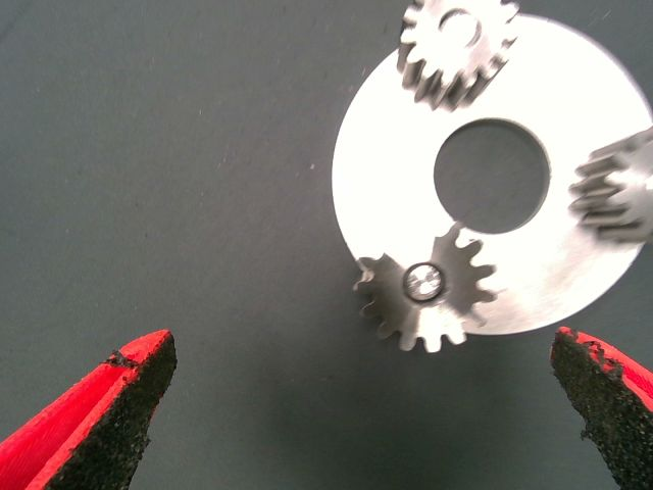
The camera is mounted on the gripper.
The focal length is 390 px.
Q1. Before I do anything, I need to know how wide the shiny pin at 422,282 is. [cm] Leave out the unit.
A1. 1.6

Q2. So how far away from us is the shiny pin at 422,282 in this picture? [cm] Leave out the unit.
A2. 15.1

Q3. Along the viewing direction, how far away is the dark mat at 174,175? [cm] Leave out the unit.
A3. 19.4

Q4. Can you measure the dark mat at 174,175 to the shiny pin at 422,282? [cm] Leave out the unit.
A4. 13.0

